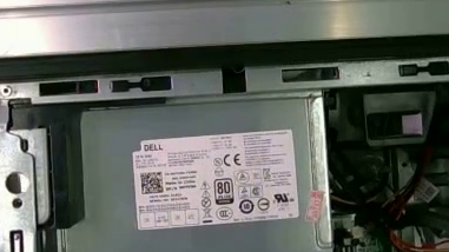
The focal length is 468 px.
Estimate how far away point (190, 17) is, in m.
0.386
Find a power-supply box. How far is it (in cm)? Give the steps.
Location: (199, 180)
Edge pixels: (85, 189), (312, 175)
Size in pixels = √((312 − 85)² + (189 − 175)²) = 227 px
Real size ≈ 10.9 cm
Depth = focal length × real size ÷ size in pixels = 468 × 10.9 ÷ 227 = 22.5 cm
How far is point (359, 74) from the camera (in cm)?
21.7
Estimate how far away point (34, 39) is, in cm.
38.2
